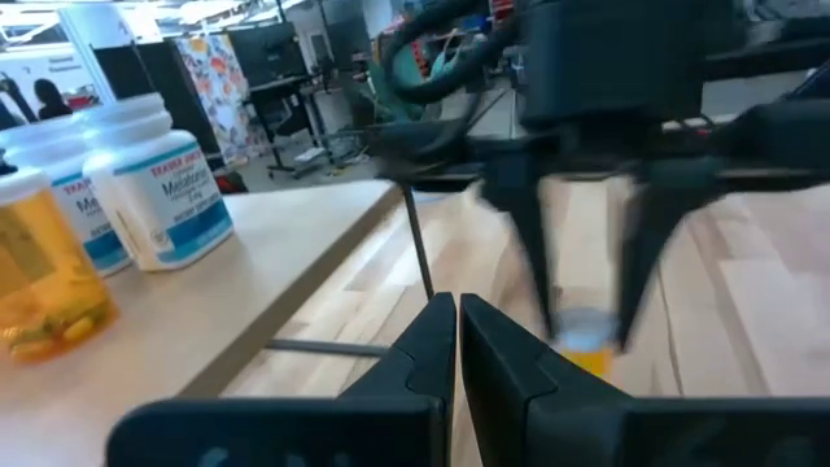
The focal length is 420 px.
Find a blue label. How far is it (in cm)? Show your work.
Location: (195, 232)
Edges: (157, 255), (227, 213)
Span in the image = √((227 − 157)² + (255 − 213)²) = 82 px
Physical span ≈ 4.5 cm
Depth = focal length × physical span / span in the image = 420 × 4.5 / 82 = 23.0 cm
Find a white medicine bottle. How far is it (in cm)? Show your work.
Location: (145, 167)
Edges: (112, 104), (194, 260)
Span in the image = √((194 − 112)² + (260 − 104)²) = 176 px
Physical span ≈ 8.3 cm
Depth = focal length × physical span / span in the image = 420 × 8.3 / 176 = 19.8 cm
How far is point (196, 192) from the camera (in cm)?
22.3
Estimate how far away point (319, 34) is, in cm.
471.1
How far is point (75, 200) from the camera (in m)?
0.220
